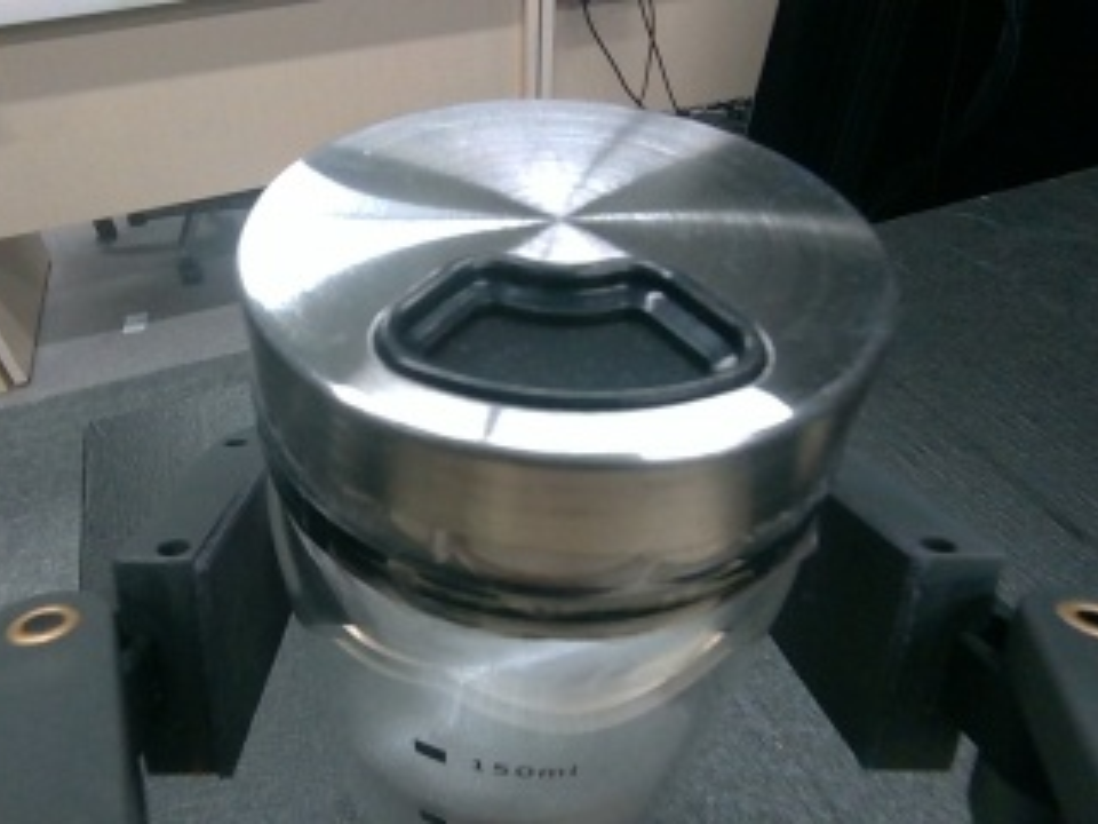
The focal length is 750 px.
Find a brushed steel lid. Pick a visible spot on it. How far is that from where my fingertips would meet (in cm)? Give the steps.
Where the fingertips would meet: pixel (522, 462), depth ≈ 11.4 cm
Brushed steel lid: pixel (567, 296), depth ≈ 6.5 cm
Forward = object depth − fingertip depth = 6.5 − 11.4 = -4.9 cm
Right of the fingertips ≈ 0.0 cm
Down from the fingertips ≈ -1.7 cm
Distance = √(forward² + right² + down²) = √((-4.9)² + 0.0² + (-1.7)²) = 5.2 cm
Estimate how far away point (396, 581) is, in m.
0.062
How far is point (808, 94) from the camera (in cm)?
130.6
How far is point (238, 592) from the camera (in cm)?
7.7
